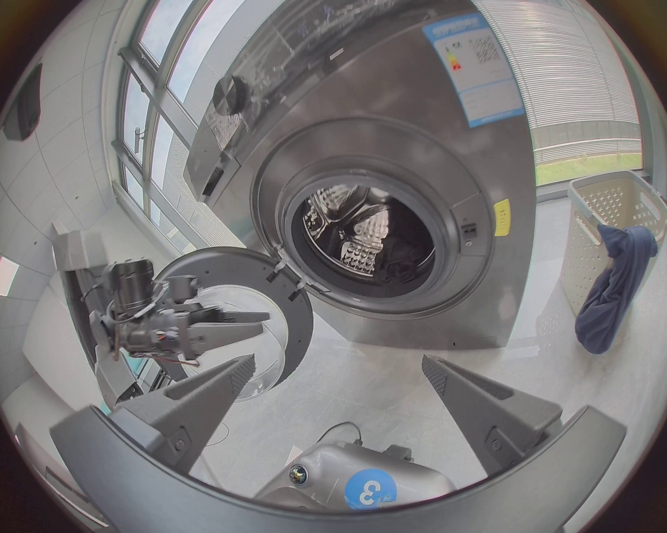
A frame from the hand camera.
distance camera the point near column 229, row 277
[millimeters] Reply in plain English.
The depth is 365 mm.
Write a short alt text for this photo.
Fisheye view past a gripper's two jaws of a grey front-loading appliance with its round door open, beside large windows.
Which is further off, point column 213, row 261 or point column 403, row 189? Reply in plain English.
Point column 213, row 261 is the farther one.
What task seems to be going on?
A robot seems to be loading or unloading laundry.
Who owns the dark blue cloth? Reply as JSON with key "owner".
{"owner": "can't tell from the photo"}
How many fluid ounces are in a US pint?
16 fluid ounces
